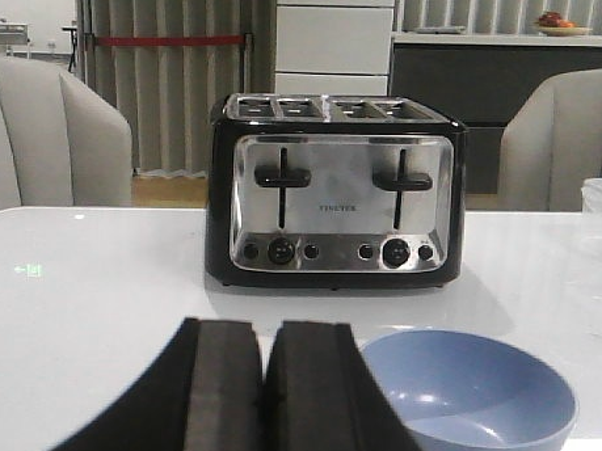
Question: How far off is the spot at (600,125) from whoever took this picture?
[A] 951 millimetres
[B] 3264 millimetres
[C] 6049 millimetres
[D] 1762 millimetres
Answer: [D]

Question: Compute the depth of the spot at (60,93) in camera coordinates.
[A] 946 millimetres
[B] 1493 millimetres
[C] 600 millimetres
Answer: [B]

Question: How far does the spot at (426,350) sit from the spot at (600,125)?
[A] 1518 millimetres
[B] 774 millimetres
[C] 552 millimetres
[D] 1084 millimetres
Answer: [A]

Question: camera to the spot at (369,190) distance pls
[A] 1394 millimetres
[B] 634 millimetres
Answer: [B]

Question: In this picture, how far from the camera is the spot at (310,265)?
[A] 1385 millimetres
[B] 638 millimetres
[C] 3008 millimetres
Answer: [B]

